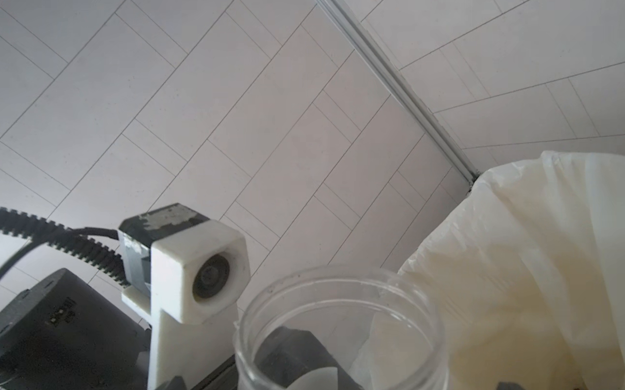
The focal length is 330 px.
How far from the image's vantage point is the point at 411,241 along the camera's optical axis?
32.54 inches

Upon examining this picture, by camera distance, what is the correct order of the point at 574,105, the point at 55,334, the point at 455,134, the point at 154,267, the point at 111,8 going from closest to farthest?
the point at 154,267, the point at 55,334, the point at 574,105, the point at 111,8, the point at 455,134

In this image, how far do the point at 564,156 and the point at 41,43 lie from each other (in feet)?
2.651

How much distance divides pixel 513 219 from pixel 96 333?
330 millimetres

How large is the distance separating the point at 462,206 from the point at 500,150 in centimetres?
50.3

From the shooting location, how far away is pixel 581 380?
35.5 centimetres

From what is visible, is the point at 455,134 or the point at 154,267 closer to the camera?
the point at 154,267

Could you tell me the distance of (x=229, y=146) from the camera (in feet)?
2.337

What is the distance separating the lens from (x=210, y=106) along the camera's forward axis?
0.696m

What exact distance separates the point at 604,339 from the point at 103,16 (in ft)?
2.867

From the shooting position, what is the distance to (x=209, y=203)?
28.19 inches

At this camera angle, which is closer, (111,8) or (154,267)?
(154,267)

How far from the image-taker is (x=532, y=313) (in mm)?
331

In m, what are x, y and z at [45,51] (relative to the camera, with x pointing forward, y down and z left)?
(0.632, -0.236, 0.468)

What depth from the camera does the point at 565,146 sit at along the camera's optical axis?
566mm

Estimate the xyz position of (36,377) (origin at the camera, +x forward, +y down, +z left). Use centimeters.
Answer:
(18.7, 9.4, 15.0)

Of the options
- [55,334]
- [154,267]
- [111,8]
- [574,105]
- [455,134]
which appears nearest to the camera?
[154,267]

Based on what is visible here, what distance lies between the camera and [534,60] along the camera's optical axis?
491 mm

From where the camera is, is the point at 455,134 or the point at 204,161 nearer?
the point at 204,161

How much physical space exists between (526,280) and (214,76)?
63.9 centimetres

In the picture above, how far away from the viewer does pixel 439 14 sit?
55.3 cm

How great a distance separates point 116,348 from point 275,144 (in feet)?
1.840

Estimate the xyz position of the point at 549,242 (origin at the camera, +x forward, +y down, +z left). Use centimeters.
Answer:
(28.8, 4.2, -22.4)
